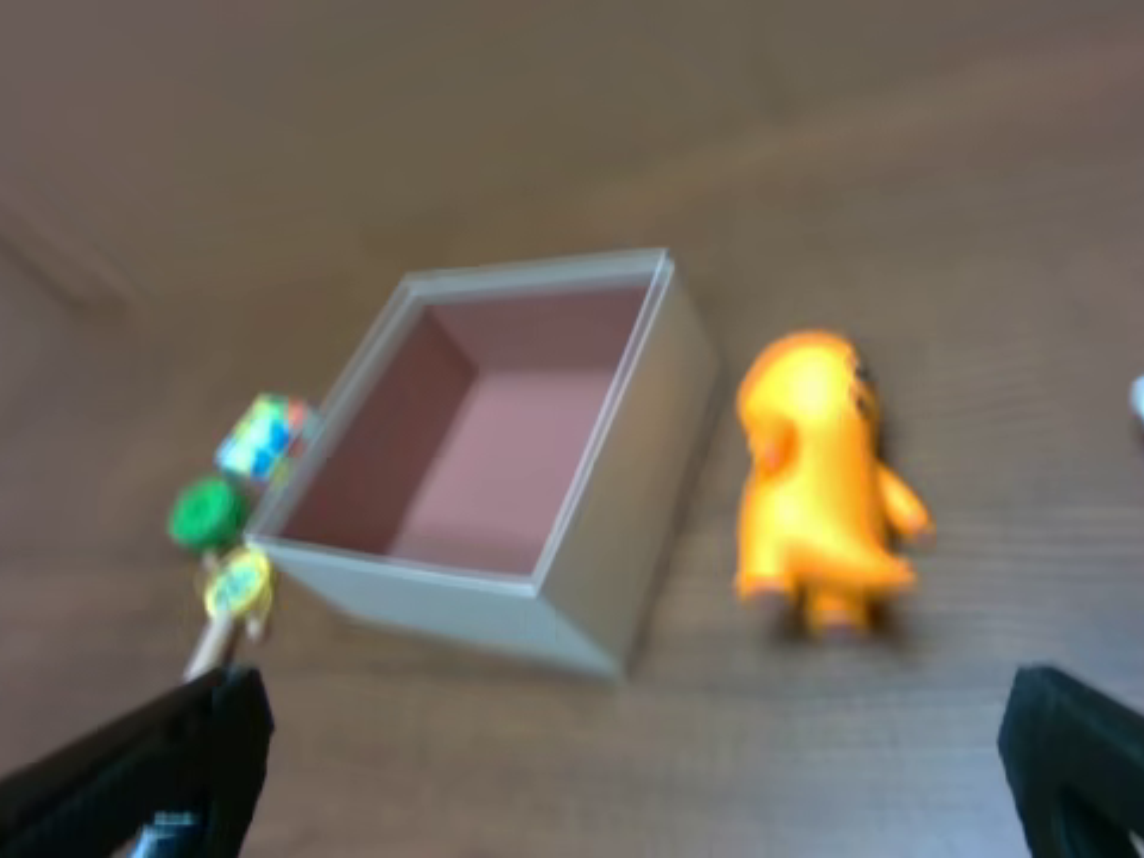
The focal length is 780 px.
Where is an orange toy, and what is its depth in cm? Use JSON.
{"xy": [830, 501], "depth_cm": 31.5}
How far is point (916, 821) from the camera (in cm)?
28.3
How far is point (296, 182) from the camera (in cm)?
74.4
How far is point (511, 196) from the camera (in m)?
0.706
